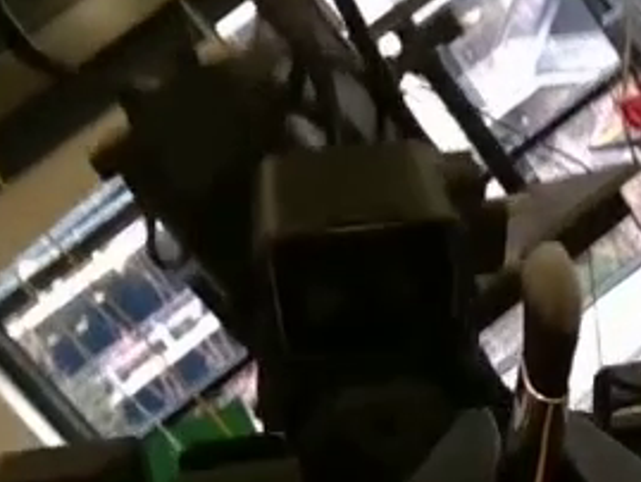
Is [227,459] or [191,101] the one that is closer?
[227,459]

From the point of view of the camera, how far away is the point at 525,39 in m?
3.424

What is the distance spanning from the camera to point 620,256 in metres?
2.949

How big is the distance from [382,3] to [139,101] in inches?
134.75

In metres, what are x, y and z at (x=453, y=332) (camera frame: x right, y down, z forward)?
(0.035, 0.024, 0.195)

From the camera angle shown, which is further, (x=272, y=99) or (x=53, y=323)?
(x=53, y=323)

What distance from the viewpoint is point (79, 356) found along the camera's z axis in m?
3.564

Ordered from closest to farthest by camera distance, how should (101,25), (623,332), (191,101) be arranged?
(191,101)
(623,332)
(101,25)

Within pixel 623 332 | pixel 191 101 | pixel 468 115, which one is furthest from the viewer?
pixel 623 332

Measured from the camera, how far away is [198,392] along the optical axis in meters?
3.526

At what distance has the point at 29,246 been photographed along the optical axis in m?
3.481

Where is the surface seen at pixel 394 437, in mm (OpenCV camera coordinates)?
(18, 48, 184)

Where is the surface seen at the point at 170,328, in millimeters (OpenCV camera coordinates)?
(-641, 390, 3541)

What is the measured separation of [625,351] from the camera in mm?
2804

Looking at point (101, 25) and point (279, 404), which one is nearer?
point (279, 404)

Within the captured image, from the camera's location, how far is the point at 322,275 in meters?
0.181

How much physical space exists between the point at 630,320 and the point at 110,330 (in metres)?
2.219

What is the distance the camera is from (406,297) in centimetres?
18.8

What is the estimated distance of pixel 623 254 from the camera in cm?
294.9

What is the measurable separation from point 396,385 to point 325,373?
0.059 feet

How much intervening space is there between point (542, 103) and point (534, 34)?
305 millimetres

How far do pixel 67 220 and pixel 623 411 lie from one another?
3475 mm

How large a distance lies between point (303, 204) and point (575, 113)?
3480 mm
